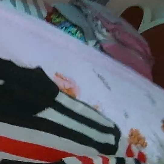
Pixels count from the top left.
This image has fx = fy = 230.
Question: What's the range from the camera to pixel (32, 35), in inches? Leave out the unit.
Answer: 16.6

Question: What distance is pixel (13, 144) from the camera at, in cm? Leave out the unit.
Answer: 21.1

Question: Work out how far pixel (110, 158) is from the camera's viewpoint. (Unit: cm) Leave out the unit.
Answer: 28.4

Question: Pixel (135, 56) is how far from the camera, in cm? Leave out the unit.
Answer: 120.2

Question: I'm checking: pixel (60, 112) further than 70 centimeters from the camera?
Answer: no

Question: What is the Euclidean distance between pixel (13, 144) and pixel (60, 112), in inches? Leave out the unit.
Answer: 3.8

